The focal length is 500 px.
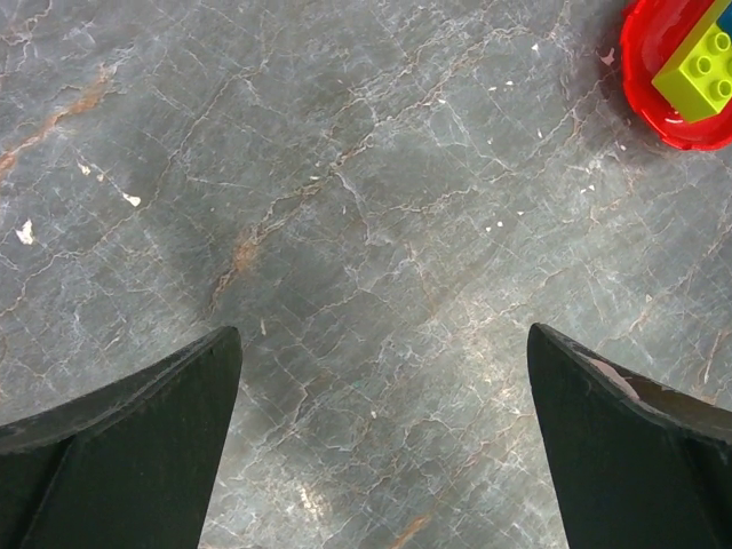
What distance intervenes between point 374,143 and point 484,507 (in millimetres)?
205

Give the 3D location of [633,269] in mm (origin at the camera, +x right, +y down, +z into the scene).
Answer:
(157, -3, 282)

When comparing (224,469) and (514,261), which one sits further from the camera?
(514,261)

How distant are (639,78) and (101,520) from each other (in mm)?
292

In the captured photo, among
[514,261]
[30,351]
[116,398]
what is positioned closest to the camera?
[116,398]

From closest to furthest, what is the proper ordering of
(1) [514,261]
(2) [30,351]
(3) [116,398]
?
1. (3) [116,398]
2. (2) [30,351]
3. (1) [514,261]

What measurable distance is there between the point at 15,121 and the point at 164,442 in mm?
201

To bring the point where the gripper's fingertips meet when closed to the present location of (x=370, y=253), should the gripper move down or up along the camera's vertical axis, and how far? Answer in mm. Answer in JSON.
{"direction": "up", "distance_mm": 30}

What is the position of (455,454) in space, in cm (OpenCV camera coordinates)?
(4.9, 9.8, 26.5)

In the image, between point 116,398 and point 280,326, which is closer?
point 116,398

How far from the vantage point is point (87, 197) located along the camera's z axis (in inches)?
9.17

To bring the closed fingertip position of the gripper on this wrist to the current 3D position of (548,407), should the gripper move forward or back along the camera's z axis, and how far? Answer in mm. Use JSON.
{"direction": "back", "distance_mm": 22}

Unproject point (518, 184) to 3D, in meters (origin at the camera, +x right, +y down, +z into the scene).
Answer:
(0.084, -0.049, 0.269)

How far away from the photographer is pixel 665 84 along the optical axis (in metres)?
0.24

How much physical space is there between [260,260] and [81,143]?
9.6cm

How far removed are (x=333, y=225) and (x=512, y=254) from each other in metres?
0.10

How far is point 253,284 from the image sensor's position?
246 mm

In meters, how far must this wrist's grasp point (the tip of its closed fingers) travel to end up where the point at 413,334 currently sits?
0.11

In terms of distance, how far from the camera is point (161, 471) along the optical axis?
99mm

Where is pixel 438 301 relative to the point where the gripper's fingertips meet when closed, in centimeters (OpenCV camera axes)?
(3.4, -0.5, 11.3)

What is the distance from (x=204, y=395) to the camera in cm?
12.0

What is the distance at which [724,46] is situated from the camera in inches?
9.20

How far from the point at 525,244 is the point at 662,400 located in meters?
0.19

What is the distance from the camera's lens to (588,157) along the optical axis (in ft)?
0.91

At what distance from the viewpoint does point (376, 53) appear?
10.03 inches

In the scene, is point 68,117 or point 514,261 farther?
point 514,261

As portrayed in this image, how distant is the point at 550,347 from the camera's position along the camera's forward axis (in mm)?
125
